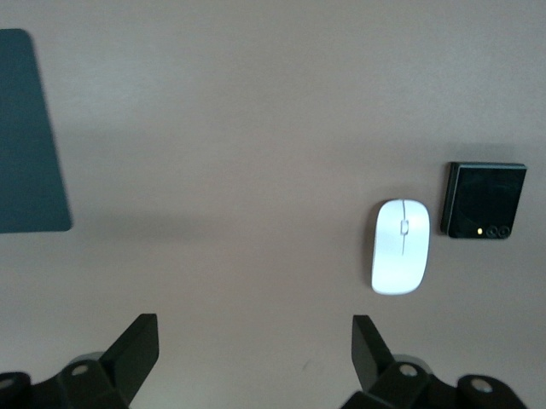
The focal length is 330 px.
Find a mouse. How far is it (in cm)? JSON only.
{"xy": [403, 229], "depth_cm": 34.5}
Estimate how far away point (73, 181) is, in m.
0.357
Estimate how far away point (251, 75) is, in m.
0.327
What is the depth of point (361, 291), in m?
0.392
